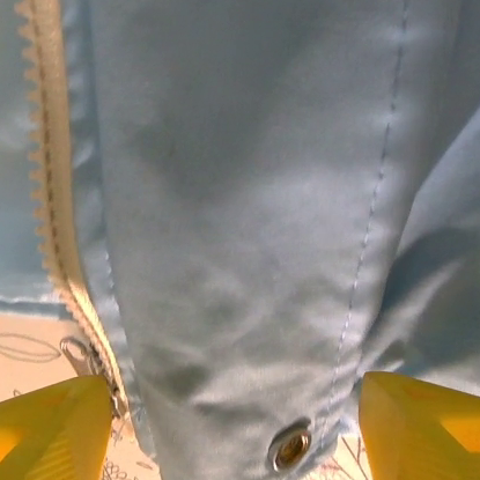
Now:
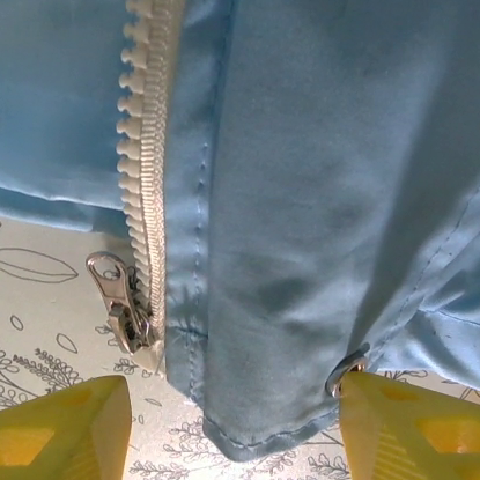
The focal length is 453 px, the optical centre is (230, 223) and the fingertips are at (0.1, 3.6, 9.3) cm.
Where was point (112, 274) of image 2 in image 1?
[80, 356]
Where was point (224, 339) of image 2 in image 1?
[155, 417]
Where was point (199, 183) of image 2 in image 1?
[111, 286]
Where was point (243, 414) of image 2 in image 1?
out of view
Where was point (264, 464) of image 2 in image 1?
out of view
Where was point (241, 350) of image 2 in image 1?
[167, 428]
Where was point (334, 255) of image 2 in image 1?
[219, 347]
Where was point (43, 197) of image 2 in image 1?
[5, 301]
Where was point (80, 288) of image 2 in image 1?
[62, 366]
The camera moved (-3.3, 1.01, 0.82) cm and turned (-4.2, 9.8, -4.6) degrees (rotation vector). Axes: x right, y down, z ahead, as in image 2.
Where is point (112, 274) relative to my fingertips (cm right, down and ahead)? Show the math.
In image 1: (80, 356)
Lens distortion: small
With the camera's turn undone = (80, 356) rotated by (4.2, -9.8, 4.6) degrees = (-18, 313)
Disparity in x = -18 − 112 = -130 px
Pixels from centre = -18 − 230 = -248 px
Depth = (focal length × move right − pixels from centre × move ahead) / disparity = (453 × (-3.3) − (-248) × 0.82) / (-130) = (-1494.9 − (-203.36)) / (-130) = -1291.54 / (-130) = 9.9 cm
Right of the camera = (x − centre x) × depth / focal length = (112 − 230) × 9.9 / 453 = -2.6 cm
Down from the camera = (y − centre y) × depth / focal length = (274 − 223) × 9.9 / 453 = 1.1 cm
Offset = (right, down, depth) − fingertips = (-2.6, 1.1, 9.9) − (0.1, 3.6, 9.3) = (-2.7, -2.5, 0.6) cm
Between the fingers? no
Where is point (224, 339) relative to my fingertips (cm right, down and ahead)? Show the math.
In image 1: (155, 417)
Lens distortion: small
With the camera's turn undone = (155, 417) rotated by (4.2, -9.8, 4.6) degrees = (61, 377)
Disparity in x = 61 − 224 = -163 px
Pixels from centre = 61 − 230 = -169 px
Depth = (focal length × move right − pixels from centre × move ahead) / disparity = (453 × (-3.3) − (-169) × 0.82) / (-163) = (-1494.9 − (-138.58)) / (-163) = -1356.32 / (-163) = 8.3 cm
Right of the camera = (x − centre x) × depth / focal length = (224 − 230) × 8.3 / 453 = -0.1 cm
Down from the camera = (y − centre y) × depth / focal length = (339 − 223) × 8.3 / 453 = 2.1 cm
Offset = (right, down, depth) − fingertips = (-0.1, 2.1, 8.3) − (0.1, 3.6, 9.3) = (-0.2, -1.5, -1.0) cm
Between the fingers? maybe
